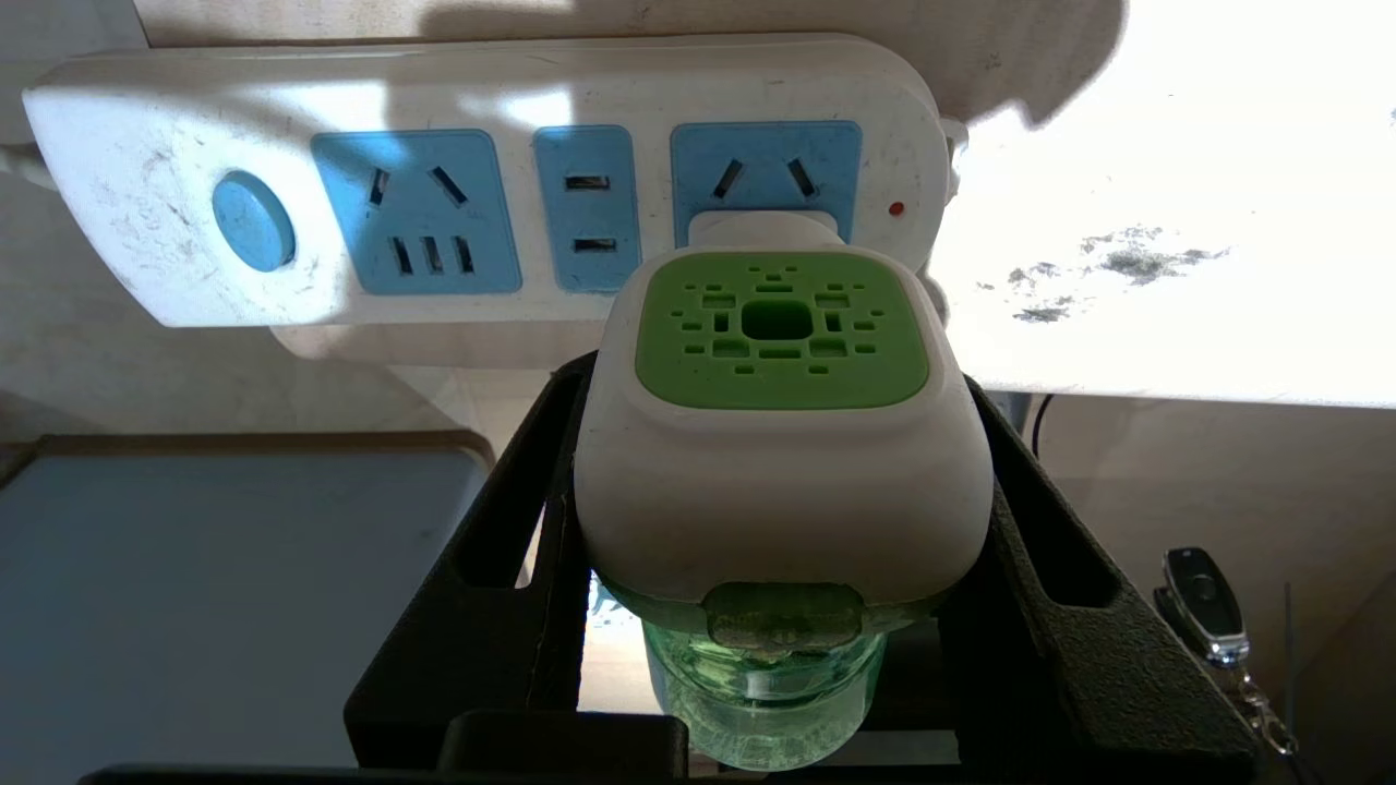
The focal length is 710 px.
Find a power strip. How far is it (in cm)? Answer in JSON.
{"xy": [433, 181], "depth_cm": 13.1}
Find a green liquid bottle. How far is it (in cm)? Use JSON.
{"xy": [768, 704], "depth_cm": 10.7}
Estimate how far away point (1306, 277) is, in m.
0.183
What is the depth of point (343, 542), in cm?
112.4
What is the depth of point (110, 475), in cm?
125.6
